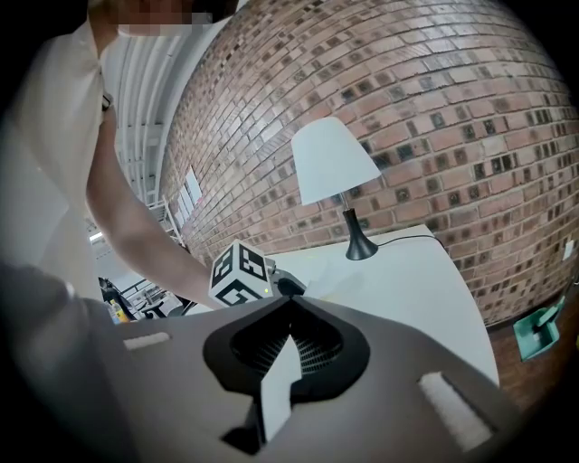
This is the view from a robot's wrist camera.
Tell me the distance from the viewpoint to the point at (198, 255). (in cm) 164.0 centimetres
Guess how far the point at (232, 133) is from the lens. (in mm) 595 millimetres
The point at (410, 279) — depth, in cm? 19.4 centimetres
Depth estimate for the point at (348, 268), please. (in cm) 33.1 centimetres
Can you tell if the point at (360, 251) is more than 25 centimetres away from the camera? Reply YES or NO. YES
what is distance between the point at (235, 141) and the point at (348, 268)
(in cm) 76.0 centimetres
